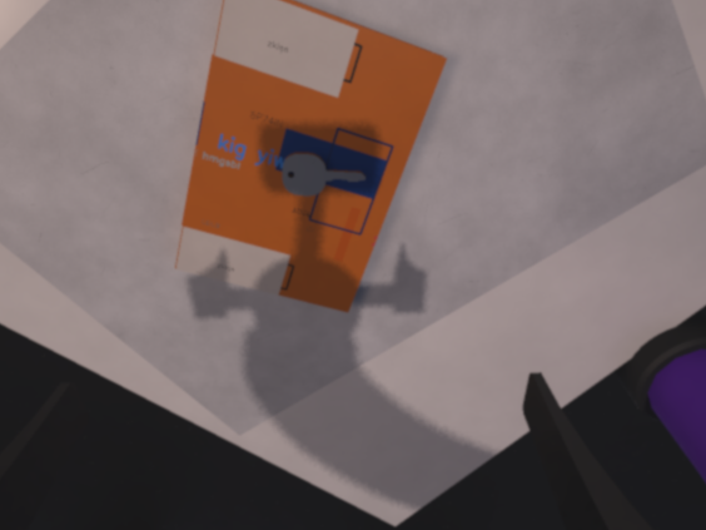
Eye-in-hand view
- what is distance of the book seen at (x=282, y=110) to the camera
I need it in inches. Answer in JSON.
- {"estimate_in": 11}
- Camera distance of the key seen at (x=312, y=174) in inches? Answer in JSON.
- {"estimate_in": 12}
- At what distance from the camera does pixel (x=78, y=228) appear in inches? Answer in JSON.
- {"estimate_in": 13}
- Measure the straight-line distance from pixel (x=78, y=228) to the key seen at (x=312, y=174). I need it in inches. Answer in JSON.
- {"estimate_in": 6}
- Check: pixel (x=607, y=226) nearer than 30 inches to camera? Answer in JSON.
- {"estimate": true}
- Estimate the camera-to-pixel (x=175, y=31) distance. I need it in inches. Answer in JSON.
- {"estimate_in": 11}
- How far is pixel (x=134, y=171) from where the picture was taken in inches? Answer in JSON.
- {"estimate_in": 12}
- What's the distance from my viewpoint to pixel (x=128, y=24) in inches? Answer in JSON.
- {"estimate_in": 10}
